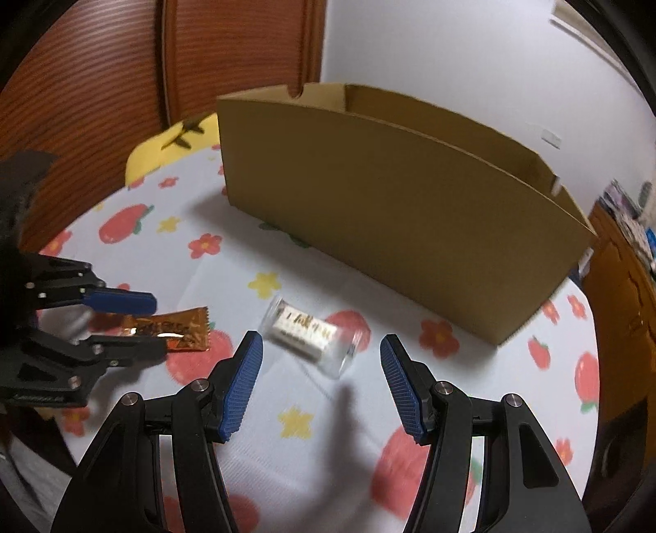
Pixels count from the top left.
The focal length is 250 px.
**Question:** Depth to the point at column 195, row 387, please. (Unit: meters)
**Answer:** 0.07 m

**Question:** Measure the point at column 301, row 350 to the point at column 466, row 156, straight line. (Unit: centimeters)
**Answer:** 15 cm

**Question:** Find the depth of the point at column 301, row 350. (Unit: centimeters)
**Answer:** 16 cm

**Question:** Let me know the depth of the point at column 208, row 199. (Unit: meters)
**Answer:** 0.27 m

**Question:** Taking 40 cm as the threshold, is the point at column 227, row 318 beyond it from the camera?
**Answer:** nope

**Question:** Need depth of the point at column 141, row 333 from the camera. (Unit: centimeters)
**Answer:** 14 cm

